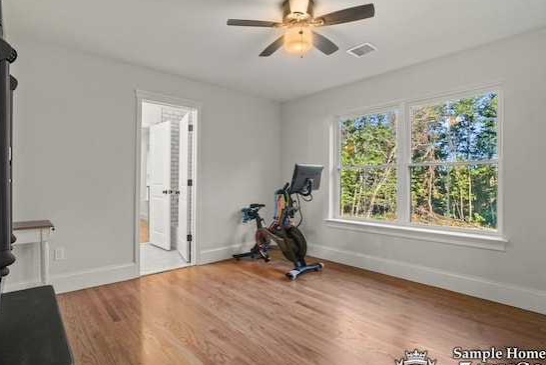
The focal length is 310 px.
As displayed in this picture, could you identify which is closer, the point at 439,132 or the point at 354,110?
the point at 439,132

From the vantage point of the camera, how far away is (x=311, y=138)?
4874 mm

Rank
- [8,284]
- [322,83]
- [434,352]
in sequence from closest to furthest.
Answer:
[434,352]
[8,284]
[322,83]

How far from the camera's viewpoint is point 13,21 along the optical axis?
2570 mm

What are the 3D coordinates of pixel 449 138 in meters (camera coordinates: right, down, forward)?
(2.01, -0.50, 3.59)

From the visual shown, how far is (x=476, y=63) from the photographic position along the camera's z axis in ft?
10.8

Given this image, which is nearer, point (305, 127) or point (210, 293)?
point (210, 293)

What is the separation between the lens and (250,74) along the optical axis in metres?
3.97

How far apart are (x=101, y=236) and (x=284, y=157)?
3.09 meters

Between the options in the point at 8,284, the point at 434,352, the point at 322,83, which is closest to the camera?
the point at 434,352

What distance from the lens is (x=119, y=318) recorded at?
2554mm

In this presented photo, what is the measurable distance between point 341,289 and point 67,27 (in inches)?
147

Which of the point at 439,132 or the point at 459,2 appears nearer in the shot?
the point at 459,2

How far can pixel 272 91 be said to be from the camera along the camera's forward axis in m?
4.72

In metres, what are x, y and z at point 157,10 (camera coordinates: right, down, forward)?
(-0.95, -1.40, 2.46)

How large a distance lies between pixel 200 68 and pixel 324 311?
10.0 ft

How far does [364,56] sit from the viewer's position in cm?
342

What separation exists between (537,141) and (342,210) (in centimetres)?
231

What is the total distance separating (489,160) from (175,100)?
3.70 m

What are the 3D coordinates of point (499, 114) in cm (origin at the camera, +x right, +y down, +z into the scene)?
(229, -69, 322)

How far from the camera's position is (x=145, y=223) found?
790 cm

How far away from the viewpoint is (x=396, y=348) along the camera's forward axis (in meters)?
2.24

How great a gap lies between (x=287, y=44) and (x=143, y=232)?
568 centimetres
